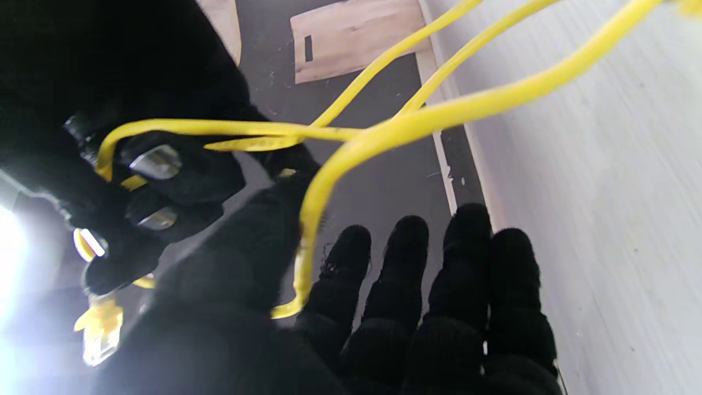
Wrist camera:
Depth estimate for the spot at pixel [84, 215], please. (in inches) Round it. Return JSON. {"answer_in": 5}
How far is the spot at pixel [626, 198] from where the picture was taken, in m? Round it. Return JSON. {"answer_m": 0.19}
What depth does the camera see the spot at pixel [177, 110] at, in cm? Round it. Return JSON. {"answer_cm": 14}
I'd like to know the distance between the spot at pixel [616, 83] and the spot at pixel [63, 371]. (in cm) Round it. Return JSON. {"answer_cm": 89}
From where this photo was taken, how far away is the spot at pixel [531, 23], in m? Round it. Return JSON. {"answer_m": 0.25}
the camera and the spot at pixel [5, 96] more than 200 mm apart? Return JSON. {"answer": false}
